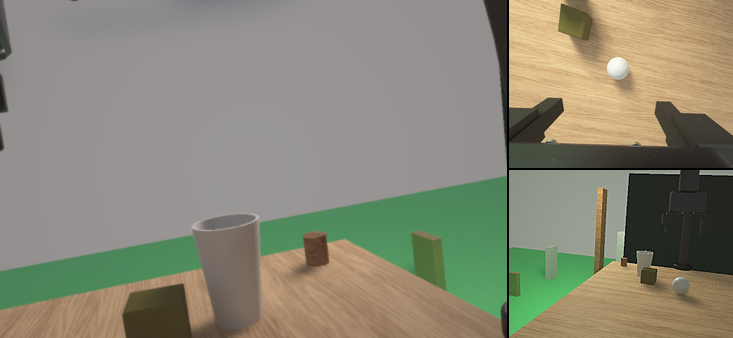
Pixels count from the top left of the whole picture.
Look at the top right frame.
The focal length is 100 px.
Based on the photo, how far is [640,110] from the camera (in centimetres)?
34.4

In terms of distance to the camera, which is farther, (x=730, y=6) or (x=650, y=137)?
(x=650, y=137)

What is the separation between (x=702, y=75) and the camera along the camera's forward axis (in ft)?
1.013

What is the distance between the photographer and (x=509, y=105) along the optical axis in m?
0.322

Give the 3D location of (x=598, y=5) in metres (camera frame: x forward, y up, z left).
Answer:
(0.241, 0.185, 0.052)

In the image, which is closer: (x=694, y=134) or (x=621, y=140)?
(x=694, y=134)

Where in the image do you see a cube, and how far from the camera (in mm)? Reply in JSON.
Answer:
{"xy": [575, 22], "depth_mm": 207}

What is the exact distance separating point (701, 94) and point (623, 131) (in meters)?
0.290

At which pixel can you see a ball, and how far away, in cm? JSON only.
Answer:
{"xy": [617, 68], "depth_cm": 23.6}

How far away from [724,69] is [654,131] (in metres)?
0.294

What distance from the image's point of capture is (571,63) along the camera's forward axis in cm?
28.4

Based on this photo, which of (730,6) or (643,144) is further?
(643,144)

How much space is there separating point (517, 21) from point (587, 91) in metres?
0.236

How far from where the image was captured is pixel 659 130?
1.235 feet

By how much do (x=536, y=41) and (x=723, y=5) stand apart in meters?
0.472

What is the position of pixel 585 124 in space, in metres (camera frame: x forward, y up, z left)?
(0.356, -0.141, 0.124)

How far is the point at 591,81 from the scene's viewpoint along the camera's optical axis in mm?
304

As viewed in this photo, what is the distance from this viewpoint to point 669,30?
0.264 metres

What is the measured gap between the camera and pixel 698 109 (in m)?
0.351
